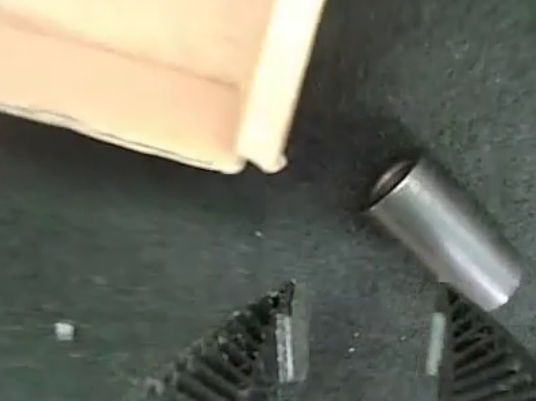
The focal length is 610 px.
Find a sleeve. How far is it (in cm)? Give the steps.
Location: (446, 232)
Edge pixels: (383, 173), (514, 290)
Size in the image = √((514 − 383)² + (290 − 173)²) = 176 px
True size ≈ 3.9 cm
Depth = focal length × true size / size in the image = 610 × 3.9 / 176 = 13.5 cm
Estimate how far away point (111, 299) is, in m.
0.157
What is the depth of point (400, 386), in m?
0.160
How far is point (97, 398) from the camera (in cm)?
16.9
